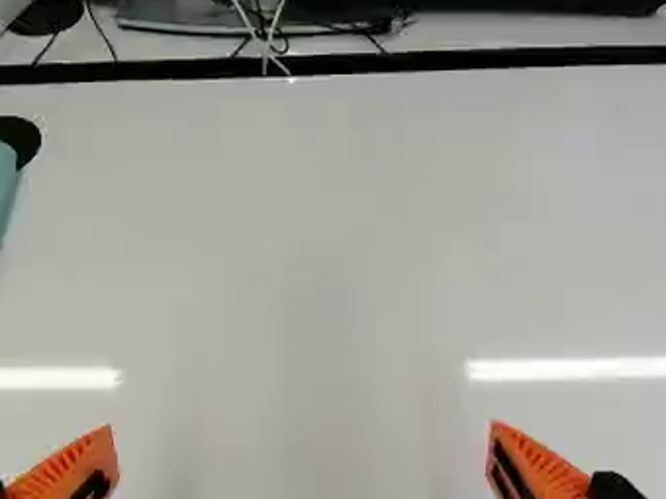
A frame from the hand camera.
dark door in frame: False.
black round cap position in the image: (24, 134)
